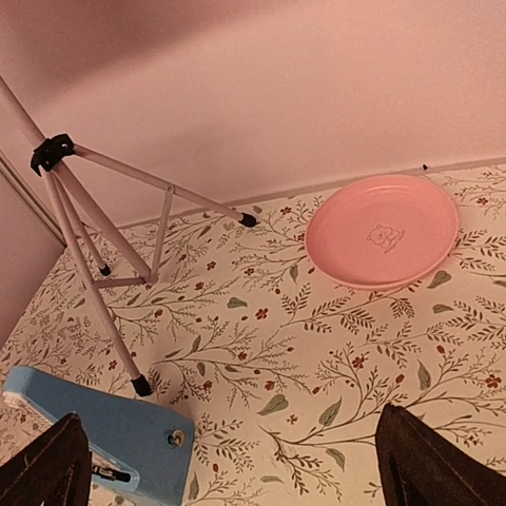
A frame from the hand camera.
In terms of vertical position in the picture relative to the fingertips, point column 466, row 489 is further down.
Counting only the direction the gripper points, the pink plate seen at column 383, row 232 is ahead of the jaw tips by 33.6 centimetres.
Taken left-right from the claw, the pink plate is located 19.7 centimetres right.
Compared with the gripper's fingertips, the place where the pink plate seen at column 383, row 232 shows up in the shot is higher.
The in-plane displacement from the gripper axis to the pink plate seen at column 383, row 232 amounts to 19.7 centimetres right and 7.4 centimetres down.
